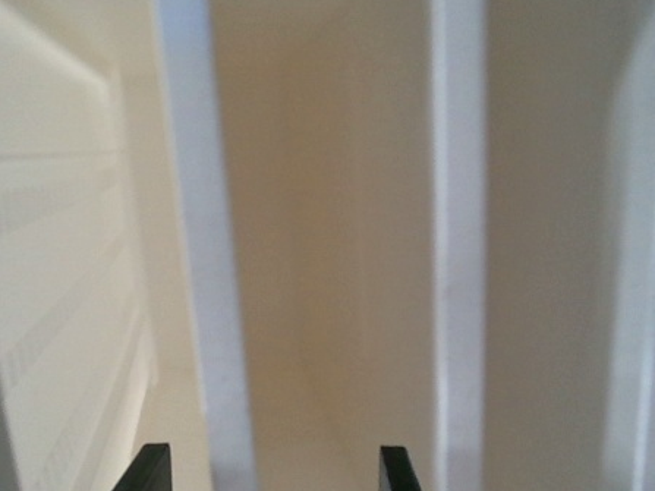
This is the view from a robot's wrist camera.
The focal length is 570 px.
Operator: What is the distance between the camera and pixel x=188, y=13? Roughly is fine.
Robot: ~13 centimetres
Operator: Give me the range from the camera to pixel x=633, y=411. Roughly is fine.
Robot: ~19 centimetres
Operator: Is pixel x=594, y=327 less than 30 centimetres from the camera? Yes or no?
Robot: Yes
